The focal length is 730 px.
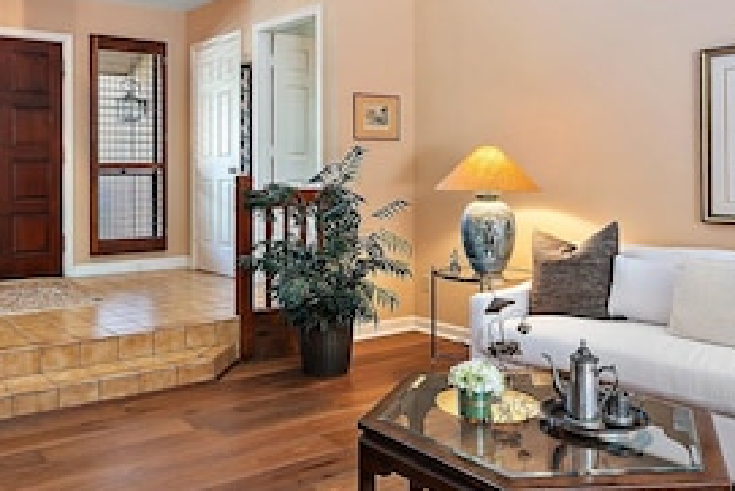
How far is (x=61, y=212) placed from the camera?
572cm

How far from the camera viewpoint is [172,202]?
633 centimetres

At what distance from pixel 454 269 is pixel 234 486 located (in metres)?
2.19

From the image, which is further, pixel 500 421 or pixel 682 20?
pixel 682 20

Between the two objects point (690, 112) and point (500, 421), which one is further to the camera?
point (690, 112)

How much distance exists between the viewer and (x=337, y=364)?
4.29m

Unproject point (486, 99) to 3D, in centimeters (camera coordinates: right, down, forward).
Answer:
(75, -97, 478)

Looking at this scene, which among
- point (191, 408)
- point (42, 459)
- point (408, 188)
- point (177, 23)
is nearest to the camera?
point (42, 459)

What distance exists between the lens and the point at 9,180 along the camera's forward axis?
5445mm

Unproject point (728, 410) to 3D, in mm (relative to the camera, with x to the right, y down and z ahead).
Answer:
(1328, 596, 2970)

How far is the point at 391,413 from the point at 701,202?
2.37 m

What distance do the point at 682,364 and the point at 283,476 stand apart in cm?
163

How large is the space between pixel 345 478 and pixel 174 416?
1.05 meters

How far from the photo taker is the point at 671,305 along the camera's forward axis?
3.56 metres

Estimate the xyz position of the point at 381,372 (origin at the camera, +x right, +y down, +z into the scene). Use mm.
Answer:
(54, 717, 4383)

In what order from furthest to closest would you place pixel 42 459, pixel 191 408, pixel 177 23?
pixel 177 23
pixel 191 408
pixel 42 459

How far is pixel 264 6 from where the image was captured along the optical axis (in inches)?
206

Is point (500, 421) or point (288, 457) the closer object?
point (500, 421)

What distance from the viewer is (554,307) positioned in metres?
3.88

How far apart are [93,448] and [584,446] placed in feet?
6.70

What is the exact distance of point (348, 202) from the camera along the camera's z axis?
435 cm

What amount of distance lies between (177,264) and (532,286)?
11.5 ft

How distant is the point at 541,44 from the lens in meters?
4.48
